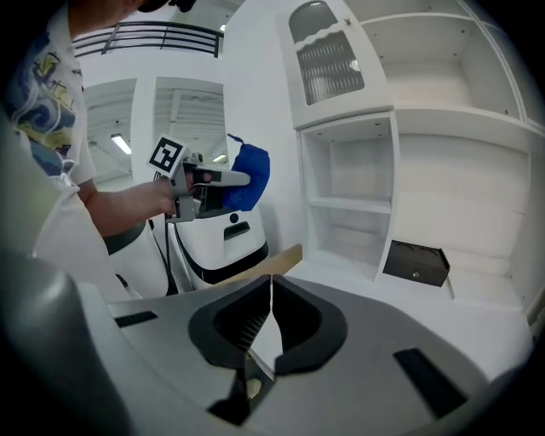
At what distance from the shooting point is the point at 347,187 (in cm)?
53.3

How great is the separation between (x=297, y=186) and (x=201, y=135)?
3.194 meters

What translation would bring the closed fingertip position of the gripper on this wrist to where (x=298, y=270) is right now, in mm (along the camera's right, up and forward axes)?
(100, -155, 355)

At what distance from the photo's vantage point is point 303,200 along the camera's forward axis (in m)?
0.445

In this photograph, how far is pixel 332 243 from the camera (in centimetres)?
59.4

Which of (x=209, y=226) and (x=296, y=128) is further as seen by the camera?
(x=209, y=226)

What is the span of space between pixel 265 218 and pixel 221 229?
46.6cm

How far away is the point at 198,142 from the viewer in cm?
290.9

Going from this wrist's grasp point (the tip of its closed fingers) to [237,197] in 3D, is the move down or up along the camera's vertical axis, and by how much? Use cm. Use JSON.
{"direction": "up", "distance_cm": 8.9}

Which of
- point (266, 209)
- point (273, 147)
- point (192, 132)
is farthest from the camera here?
point (192, 132)

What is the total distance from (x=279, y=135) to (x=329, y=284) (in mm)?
841

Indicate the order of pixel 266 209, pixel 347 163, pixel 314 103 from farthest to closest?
pixel 266 209 → pixel 347 163 → pixel 314 103

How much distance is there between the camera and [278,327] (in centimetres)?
26.3

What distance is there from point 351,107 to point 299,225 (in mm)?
669

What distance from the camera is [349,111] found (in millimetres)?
247

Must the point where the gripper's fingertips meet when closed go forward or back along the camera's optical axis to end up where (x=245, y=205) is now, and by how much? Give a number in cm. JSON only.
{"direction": "forward", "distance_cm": 15.3}

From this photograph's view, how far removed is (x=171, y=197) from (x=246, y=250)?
60.1 cm

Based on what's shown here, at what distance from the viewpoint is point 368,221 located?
50.2cm

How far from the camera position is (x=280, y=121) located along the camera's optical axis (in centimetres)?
71.1

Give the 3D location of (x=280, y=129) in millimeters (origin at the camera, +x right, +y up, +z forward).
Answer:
(43, 544, 732)

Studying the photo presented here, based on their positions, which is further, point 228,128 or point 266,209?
point 228,128

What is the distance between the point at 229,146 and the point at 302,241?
1272mm

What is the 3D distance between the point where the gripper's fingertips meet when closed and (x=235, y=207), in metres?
0.178

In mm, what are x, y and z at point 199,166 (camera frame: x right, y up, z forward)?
(-129, 86, 200)

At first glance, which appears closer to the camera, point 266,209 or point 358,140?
point 358,140

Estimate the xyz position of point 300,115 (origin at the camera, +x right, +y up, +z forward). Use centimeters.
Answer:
(8.4, 31.7, 34.5)

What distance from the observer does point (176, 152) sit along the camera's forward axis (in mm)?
171
